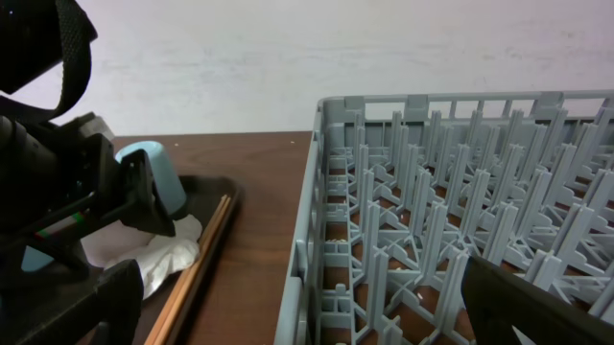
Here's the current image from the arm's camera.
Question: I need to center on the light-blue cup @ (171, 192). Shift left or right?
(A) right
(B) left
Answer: (B) left

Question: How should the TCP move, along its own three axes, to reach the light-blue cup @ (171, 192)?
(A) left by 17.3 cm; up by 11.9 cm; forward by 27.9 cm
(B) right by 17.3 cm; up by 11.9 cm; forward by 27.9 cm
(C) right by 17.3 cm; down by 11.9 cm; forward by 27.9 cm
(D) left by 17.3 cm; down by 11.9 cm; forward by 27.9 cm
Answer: (D) left by 17.3 cm; down by 11.9 cm; forward by 27.9 cm

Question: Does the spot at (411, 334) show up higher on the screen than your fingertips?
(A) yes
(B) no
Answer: (B) no

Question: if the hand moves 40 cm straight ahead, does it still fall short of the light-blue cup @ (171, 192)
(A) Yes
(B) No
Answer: (B) No

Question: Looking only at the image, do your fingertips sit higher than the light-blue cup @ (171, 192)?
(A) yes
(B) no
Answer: (B) no

